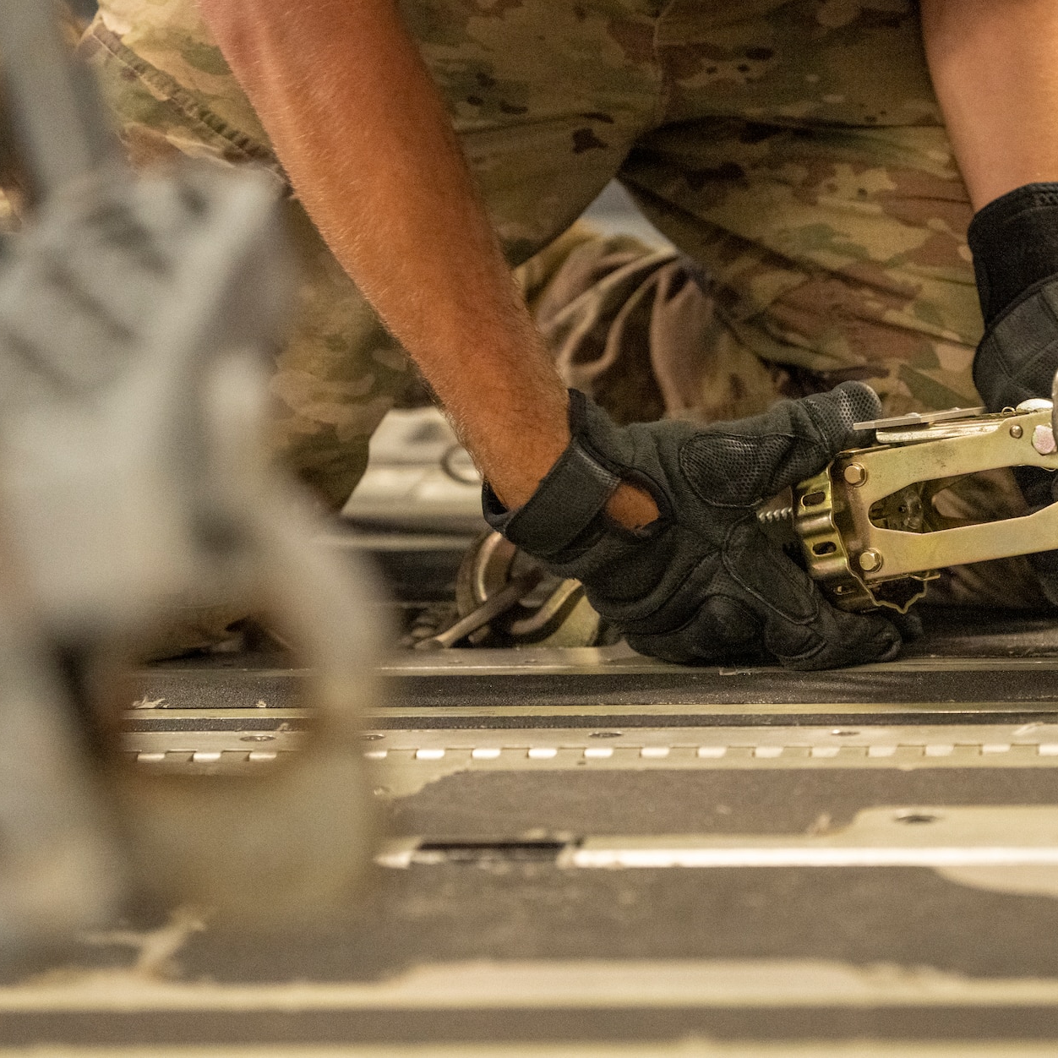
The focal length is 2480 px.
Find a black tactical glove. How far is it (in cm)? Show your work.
Pixel: (699, 534)
Endpoints: (486, 490), (895, 625)
Size in pixels = sqrt((895 - 486)^2 + (625 - 490)^2) = 431 px
Actual size: about 19.2 cm
Depth = focal length * actual size / size in pixels = 2480 * 19.2 / 431 = 110.5 cm
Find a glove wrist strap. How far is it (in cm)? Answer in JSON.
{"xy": [1049, 238], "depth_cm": 121.6}
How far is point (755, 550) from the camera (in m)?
1.113
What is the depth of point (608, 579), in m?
1.107
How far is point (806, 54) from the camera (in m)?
1.370
